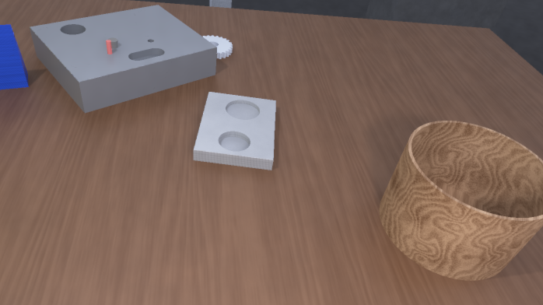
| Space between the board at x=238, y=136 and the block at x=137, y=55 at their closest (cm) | 5.0 |
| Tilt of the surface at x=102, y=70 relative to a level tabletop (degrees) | 0 |
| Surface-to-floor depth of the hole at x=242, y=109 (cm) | 0.5 |
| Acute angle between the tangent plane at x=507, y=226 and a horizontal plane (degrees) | 90 |
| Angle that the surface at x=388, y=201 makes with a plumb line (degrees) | 0 |
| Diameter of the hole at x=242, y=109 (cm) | 4.2 |
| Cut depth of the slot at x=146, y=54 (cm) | 0.9 |
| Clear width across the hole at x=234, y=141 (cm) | 3.5 |
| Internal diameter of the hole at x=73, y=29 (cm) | 3.1 |
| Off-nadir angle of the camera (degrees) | 51 |
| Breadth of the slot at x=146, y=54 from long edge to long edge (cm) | 2.1 |
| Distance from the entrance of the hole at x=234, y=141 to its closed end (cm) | 0.8 |
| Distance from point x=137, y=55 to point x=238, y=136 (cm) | 17.4 |
